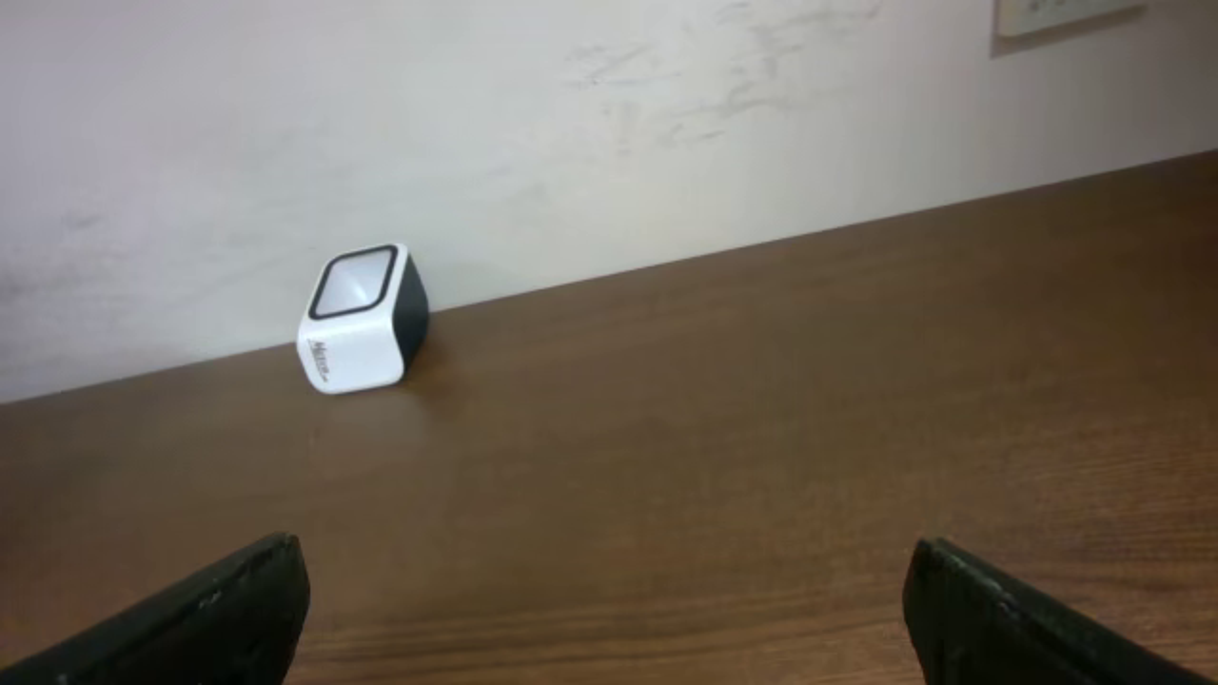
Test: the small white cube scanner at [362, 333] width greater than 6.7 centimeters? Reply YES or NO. YES
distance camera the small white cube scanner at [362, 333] approximately 51.1 centimeters
